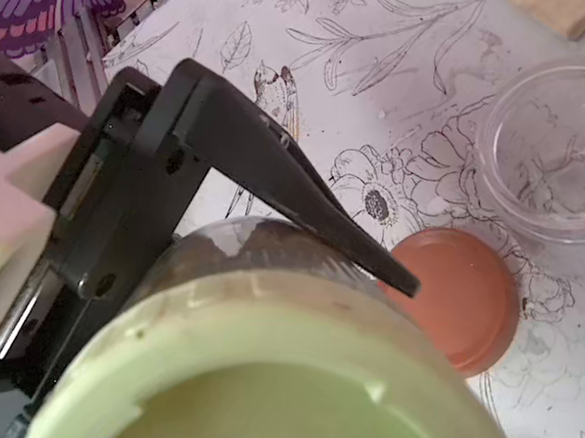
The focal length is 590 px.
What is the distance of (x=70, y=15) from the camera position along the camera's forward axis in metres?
0.68

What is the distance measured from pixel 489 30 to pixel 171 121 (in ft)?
1.05

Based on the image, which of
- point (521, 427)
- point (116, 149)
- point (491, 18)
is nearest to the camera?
point (116, 149)

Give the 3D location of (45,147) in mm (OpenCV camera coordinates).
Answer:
(-66, -18, 155)

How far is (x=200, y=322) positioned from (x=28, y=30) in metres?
0.70

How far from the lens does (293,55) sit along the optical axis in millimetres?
500

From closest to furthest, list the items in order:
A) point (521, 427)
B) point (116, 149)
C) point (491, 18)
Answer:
1. point (116, 149)
2. point (521, 427)
3. point (491, 18)

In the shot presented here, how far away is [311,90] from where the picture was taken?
1.576 feet

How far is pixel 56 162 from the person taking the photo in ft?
0.54

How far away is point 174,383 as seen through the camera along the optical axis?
0.260 feet

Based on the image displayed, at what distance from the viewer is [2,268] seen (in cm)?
10.6

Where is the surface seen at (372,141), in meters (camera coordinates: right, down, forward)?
(0.058, -0.055, 0.439)

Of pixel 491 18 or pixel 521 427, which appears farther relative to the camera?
pixel 491 18

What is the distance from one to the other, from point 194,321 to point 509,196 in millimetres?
233

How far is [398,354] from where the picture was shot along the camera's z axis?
0.08 meters

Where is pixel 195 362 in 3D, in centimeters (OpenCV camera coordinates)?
(-1.3, 1.7, 7.7)

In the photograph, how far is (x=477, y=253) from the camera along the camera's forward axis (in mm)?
362

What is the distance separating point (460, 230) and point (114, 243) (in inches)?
9.95

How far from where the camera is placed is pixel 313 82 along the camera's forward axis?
0.48 m
